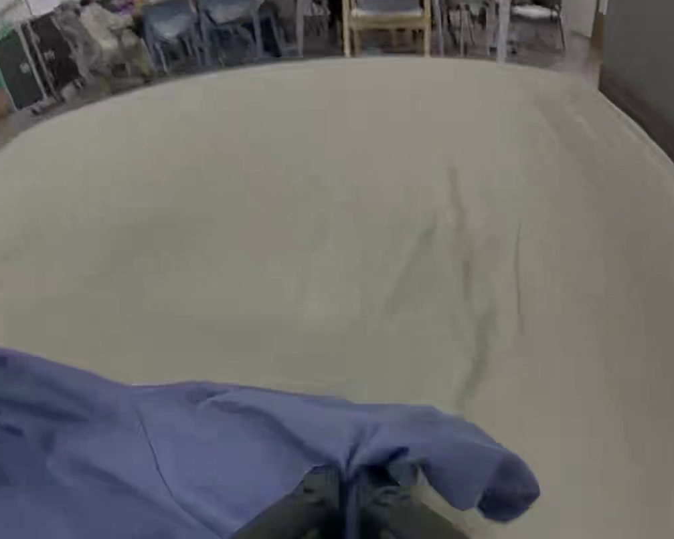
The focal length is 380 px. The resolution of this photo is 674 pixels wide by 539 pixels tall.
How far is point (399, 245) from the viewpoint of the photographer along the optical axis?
386mm

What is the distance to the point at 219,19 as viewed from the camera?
2422 mm

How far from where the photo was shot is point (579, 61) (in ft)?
10.144

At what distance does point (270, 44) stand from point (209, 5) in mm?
658

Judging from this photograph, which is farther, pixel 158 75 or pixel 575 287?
pixel 158 75

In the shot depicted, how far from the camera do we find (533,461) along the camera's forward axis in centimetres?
21.9

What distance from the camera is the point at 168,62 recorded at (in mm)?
3427

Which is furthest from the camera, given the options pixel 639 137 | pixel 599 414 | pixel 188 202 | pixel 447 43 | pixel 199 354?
pixel 447 43

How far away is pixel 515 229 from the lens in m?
0.390

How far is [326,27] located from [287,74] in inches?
131.99

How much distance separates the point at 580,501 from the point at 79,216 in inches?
28.40

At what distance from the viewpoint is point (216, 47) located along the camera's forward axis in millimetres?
2848

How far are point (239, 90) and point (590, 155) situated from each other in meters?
0.762

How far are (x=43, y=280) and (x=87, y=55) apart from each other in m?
3.613

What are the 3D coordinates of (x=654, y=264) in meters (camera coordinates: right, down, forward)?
(0.360, -0.017, 0.336)

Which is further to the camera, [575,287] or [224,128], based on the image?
[224,128]

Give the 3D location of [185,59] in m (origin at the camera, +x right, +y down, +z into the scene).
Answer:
(-1.612, -2.295, 3.556)

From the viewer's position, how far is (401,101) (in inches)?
26.90

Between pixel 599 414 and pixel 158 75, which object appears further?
pixel 158 75

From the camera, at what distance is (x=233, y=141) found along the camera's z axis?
2.037 ft

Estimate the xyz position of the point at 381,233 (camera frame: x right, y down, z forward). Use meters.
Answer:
(0.047, -0.038, 0.403)

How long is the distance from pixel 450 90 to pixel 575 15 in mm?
6326

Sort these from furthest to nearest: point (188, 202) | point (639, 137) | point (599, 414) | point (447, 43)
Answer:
point (447, 43) → point (639, 137) → point (188, 202) → point (599, 414)
